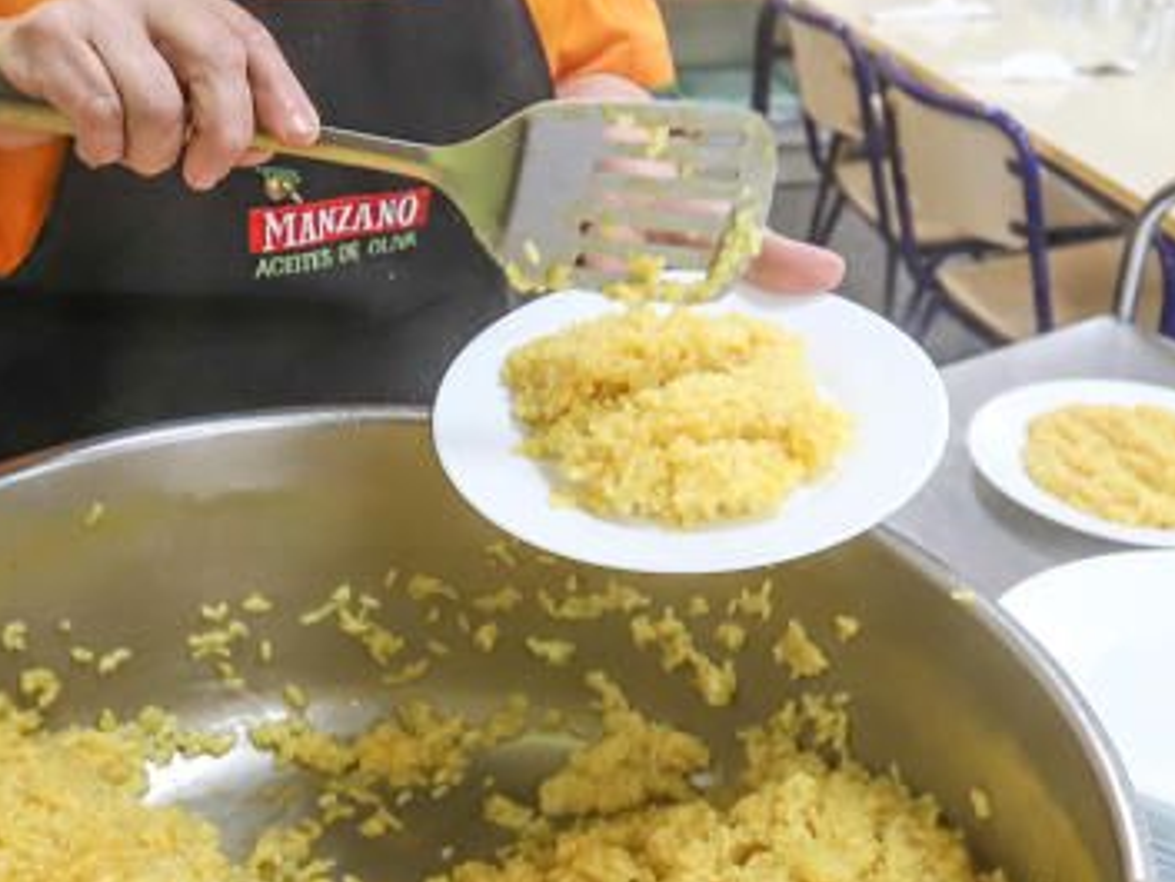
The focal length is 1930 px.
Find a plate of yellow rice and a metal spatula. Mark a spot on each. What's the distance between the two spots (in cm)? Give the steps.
Plate of yellow rice: at (687, 431), depth ≈ 76.6 cm
Metal spatula: at (494, 181), depth ≈ 83.0 cm
Offset in the image plane ≈ 13.0 cm
Depth offset = 83.0 − 76.6 = 6.4 cm
Distance = √(offset in the image plane² + depth offset²) = √(13.0² + 6.4²) = 14.5 cm
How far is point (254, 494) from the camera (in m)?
0.861
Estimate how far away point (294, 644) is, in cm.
89.7
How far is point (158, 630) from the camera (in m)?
0.874
